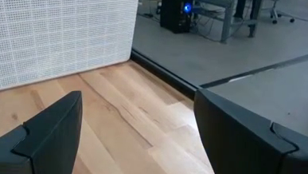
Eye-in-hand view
If the gripper moves 710mm in the direction it points, is it still short of the white perforated plastic laundry basket at (38, 19), or not? Reply YES or NO. NO
How far should you strafe to line up with the white perforated plastic laundry basket at (38, 19)? left 151mm
